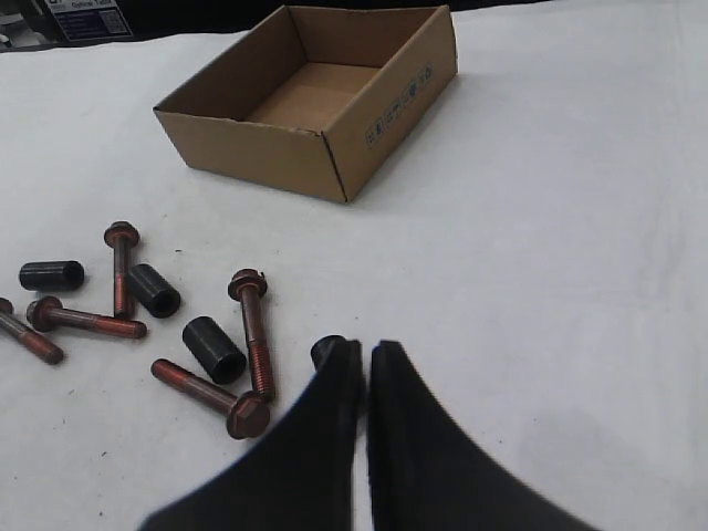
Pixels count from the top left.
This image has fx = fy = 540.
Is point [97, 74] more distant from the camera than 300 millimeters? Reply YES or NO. YES
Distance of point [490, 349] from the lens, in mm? 247 millimeters or so.
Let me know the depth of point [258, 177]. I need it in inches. Its depth is about 15 inches.
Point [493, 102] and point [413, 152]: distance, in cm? About 7 centimeters.
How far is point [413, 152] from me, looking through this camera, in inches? I'd say 14 inches.
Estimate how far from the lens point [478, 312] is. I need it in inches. Its depth is about 10 inches.
